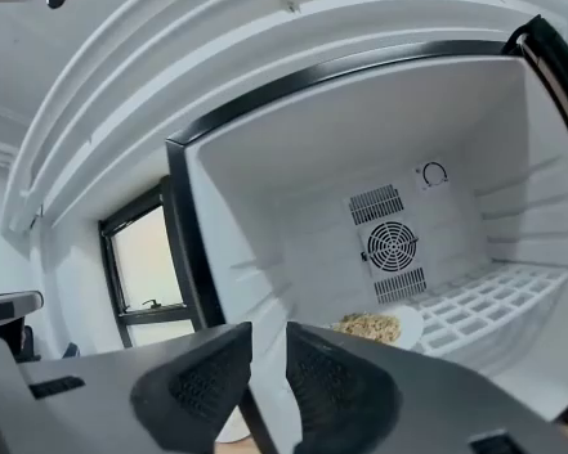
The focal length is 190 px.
Quick one: depth of the surface at column 411, row 248?
(1) 6 inches
(2) 21 inches
(3) 37 inches
(4) 12 inches
=> 4
From the camera, how far is the surface at column 223, row 149?
(1) 13 inches
(2) 6 inches
=> 2
i need the depth for the surface at column 184, row 189
(1) 6 inches
(2) 9 inches
=> 1
depth from camera for the surface at column 335, row 224
(1) 22 inches
(2) 13 inches
(3) 7 inches
=> 2
What's the spatial distance between the surface at column 184, row 189 and the surface at column 223, row 149?
(1) 1 inch
(2) 2 inches
=> 2
The surface at column 245, row 197 and the surface at column 193, row 58: which of them is farther from the lens?
(1) the surface at column 193, row 58
(2) the surface at column 245, row 197
=> 1
